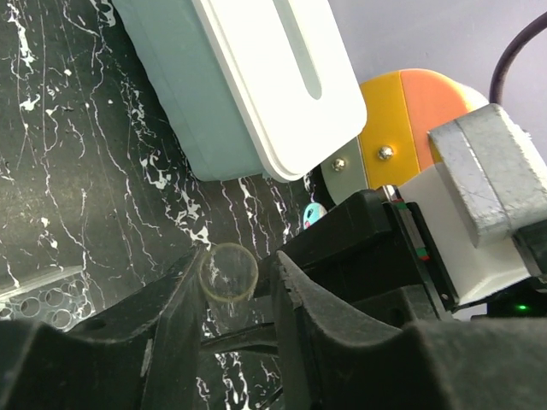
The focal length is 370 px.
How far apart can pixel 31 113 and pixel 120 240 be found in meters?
0.147

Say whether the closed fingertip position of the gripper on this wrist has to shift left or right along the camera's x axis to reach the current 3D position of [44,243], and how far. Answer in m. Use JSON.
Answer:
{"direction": "left", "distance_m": 0.192}

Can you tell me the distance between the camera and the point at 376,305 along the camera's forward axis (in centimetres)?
16.4

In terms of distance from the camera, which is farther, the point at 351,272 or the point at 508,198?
the point at 351,272

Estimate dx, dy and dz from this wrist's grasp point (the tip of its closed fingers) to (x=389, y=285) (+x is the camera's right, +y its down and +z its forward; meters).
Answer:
(0.067, 0.017, 0.023)

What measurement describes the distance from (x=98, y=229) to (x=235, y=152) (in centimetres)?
15.8

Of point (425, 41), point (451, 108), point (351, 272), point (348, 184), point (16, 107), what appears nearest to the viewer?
point (351, 272)

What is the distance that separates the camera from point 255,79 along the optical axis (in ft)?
1.100

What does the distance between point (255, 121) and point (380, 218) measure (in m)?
0.194

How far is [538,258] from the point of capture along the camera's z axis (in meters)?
0.131

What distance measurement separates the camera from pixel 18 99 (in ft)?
1.039

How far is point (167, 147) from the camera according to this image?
0.434 m

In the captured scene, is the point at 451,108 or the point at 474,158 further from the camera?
the point at 451,108

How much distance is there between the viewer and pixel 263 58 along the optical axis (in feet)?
1.136

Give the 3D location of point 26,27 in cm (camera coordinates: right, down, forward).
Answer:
(-23.5, -16.9, 33.1)

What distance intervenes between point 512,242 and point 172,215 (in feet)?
1.147

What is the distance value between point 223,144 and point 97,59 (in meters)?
0.166

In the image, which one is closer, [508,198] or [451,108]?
[508,198]

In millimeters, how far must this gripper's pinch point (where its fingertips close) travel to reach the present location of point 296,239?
51

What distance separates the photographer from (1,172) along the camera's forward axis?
298mm

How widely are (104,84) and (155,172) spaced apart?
109mm

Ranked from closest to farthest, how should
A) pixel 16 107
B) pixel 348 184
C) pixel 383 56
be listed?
pixel 16 107 → pixel 348 184 → pixel 383 56

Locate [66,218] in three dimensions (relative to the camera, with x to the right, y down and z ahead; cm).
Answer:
(-19.6, 1.3, 33.3)

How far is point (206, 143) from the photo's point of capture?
401mm

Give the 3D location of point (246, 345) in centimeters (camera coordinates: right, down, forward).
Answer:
(-1.4, 7.4, 19.2)

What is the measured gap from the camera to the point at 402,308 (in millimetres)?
155

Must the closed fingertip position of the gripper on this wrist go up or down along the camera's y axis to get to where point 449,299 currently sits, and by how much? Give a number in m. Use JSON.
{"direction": "down", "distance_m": 0.022}
